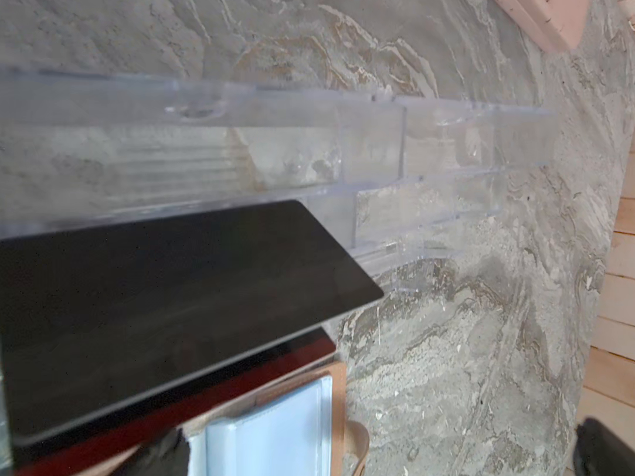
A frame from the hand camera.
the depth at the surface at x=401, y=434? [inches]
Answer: That's 11.5 in.
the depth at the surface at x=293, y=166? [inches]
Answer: That's 7.8 in.
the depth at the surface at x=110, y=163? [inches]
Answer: That's 6.2 in.
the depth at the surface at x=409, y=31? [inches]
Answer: That's 8.9 in.
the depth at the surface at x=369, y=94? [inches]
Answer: That's 8.6 in.
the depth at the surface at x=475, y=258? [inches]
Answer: That's 12.3 in.
